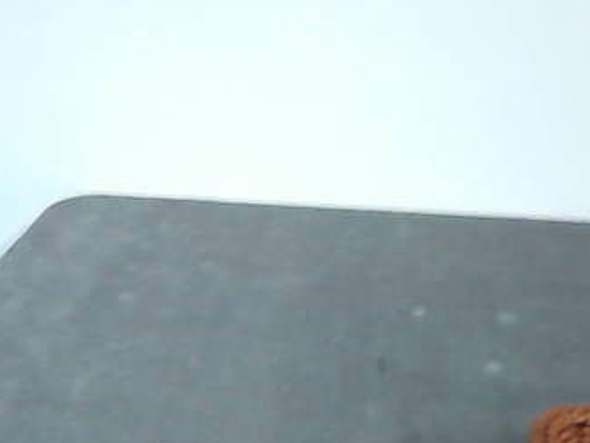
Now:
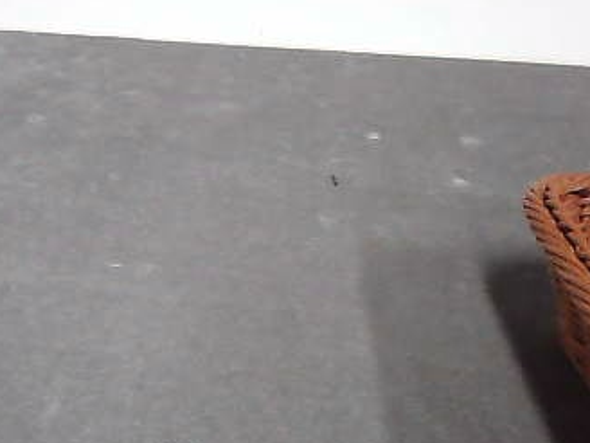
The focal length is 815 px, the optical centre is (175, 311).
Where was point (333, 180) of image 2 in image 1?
[380, 365]
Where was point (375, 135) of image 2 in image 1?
[420, 312]
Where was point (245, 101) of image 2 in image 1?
[306, 273]
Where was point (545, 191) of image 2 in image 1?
[546, 427]
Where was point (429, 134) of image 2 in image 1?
[469, 310]
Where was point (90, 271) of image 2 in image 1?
out of view
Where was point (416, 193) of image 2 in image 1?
[453, 379]
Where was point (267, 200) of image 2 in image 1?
[321, 389]
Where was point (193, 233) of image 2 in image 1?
[258, 425]
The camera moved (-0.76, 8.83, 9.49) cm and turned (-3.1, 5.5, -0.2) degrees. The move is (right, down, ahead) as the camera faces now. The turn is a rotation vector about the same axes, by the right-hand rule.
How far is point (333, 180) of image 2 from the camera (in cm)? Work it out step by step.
In image 1: (380, 365)
Lens distortion: small
With the camera's turn undone = (380, 365) rotated by (3.1, -5.5, 0.2) degrees = (298, 321)
Parallax in y = 321 − 180 = 141 px
Pixels from centre = 321 − 311 = 10 px
Depth = (focal length × move down − pixels from centre × move ahead) ÷ parallax = (815 × 8.83 − 10 × 9.49) ÷ 141 = (7196.45 − 94.9) ÷ 141 = 7101.55 ÷ 141 = 50.4 cm
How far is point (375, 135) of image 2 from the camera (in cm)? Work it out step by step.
In image 1: (420, 312)
Lens distortion: small
With the camera's turn undone = (420, 312) rotated by (3.1, -5.5, 0.2) degrees = (337, 269)
Parallax in y = 269 − 135 = 134 px
Pixels from centre = 269 − 311 = -42 px
Depth = (focal length × move down − pixels from centre × move ahead) ÷ parallax = (815 × 8.83 − (-42) × 9.49) ÷ 134 = (7196.45 − (-398.58)) ÷ 134 = 7595.03 ÷ 134 = 56.7 cm
